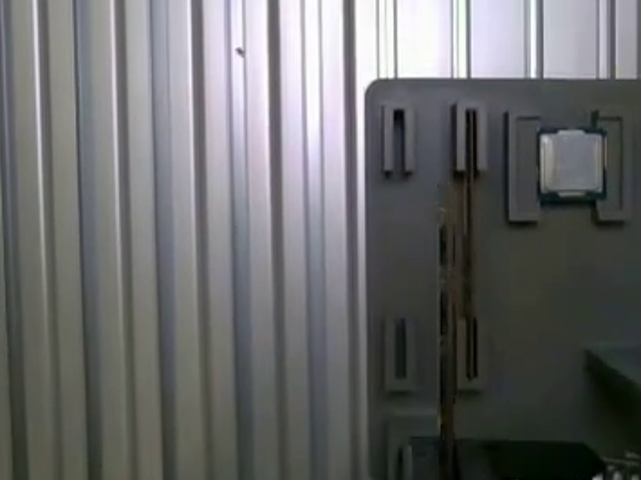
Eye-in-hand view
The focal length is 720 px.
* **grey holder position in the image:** 538,322
